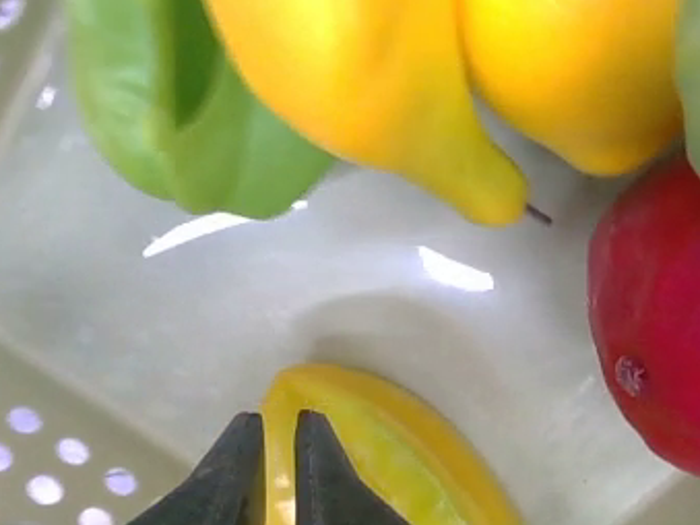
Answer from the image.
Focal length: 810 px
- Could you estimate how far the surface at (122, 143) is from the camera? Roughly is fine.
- ~14 cm.
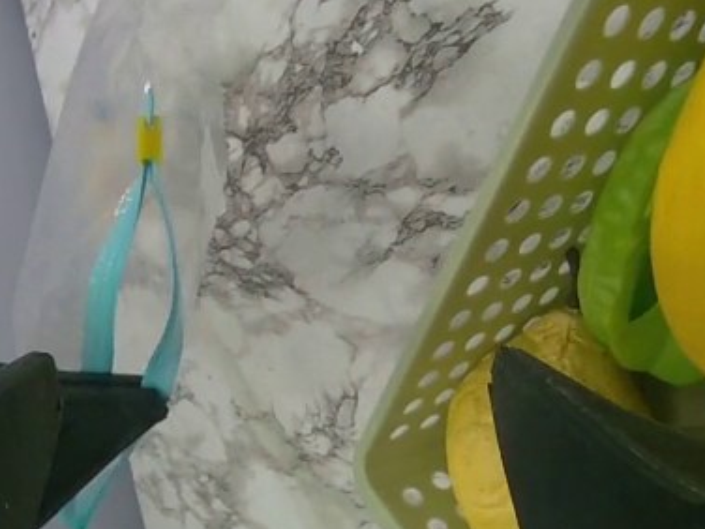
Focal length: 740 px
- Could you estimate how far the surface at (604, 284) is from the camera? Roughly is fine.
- ~23 cm.
